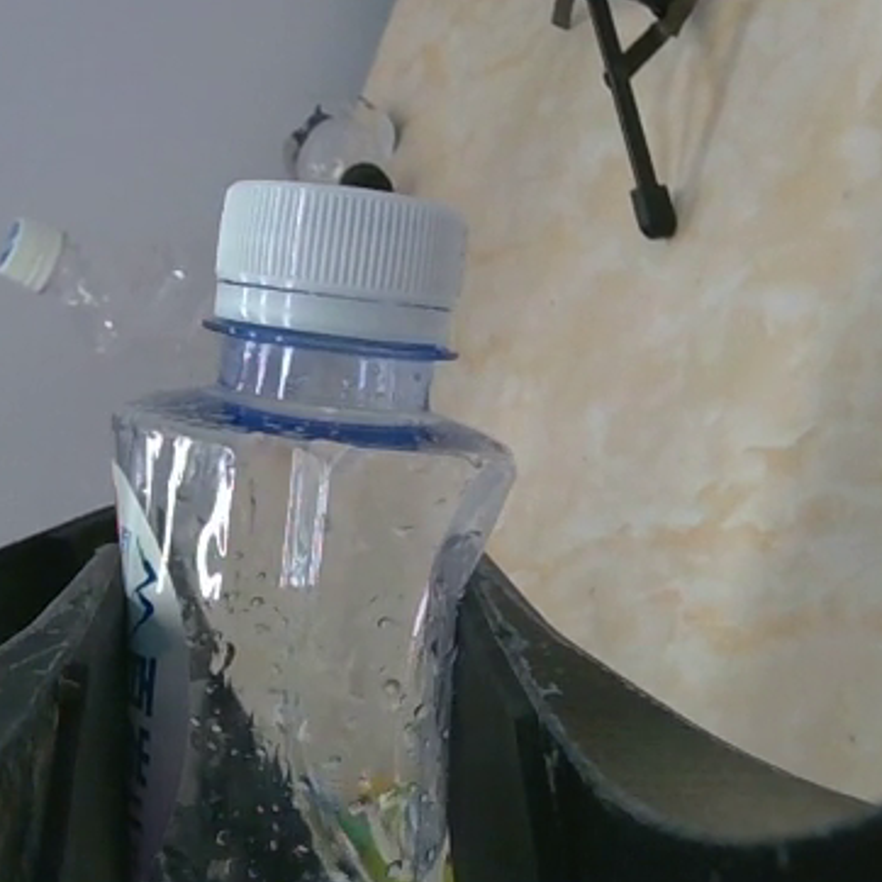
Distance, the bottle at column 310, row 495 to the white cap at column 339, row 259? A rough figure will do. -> roughly 3 centimetres
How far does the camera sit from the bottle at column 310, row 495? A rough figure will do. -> roughly 11 centimetres
